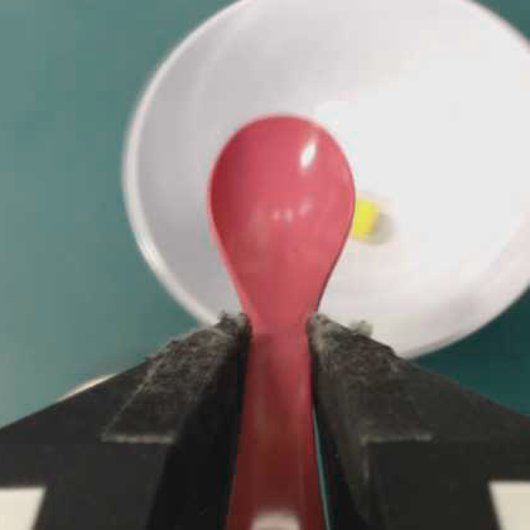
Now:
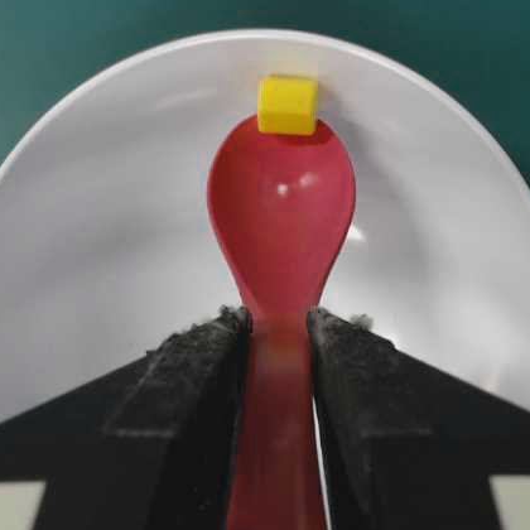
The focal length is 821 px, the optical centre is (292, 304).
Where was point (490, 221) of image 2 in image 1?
[518, 101]
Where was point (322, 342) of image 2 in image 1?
on the gripper
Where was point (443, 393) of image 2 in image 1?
on the gripper
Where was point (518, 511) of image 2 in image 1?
on the gripper
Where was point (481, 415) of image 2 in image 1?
on the gripper
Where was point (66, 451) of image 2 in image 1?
on the gripper
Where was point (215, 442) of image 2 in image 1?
on the gripper
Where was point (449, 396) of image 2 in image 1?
on the gripper
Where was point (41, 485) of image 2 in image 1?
on the gripper
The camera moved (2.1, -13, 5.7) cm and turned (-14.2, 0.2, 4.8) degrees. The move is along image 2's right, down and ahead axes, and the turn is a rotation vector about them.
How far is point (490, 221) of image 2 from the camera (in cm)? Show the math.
Match in image 1: (518, 101)
Lens distortion: small
Without the rotation = (518, 101) rotated by (14.2, -0.2, -4.8) degrees = (509, -155)
Disparity in y = -155 - 221 = -376 px
Pixels from centre = -155 - 304 = -459 px
Depth = (focal length * move down - pixels from centre * move ahead) / disparity = (821 * (-13) - (-459) * 5.7) / (-376) = (-10673 - (-2616.3)) / (-376) = -8056.7 / (-376) = 21.4 cm
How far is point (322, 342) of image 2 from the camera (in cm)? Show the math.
Match in image 1: it moves with the camera, so can't triangulate
Depth: about 12.8 cm
